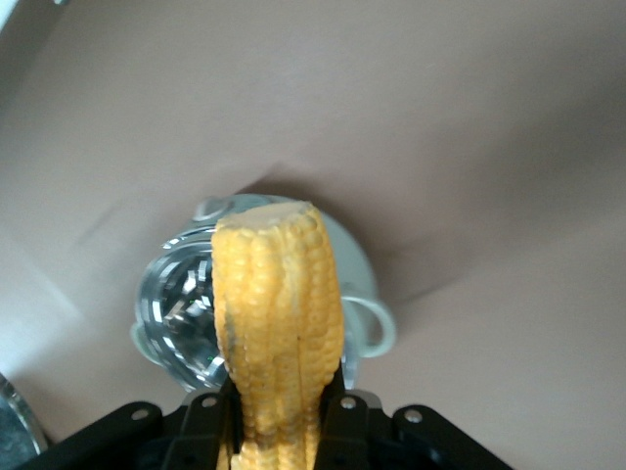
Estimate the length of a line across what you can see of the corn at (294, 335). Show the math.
Physical size: about 4.1 cm
Opposite edges: (219, 346), (342, 329)
Size in the image = sqrt((342 - 219)^2 + (346 - 329)^2) = 124 px
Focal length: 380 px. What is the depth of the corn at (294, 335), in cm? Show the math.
Distance from the camera = focal length * physical size / size in the image = 380 * 4.1 / 124 = 12.6 cm
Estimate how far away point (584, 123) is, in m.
0.33
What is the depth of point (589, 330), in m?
0.41
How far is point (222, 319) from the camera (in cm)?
12.0
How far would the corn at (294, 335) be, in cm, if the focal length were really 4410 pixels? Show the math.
Distance from the camera = focal length * physical size / size in the image = 4410 * 4.1 / 124 = 145.8 cm
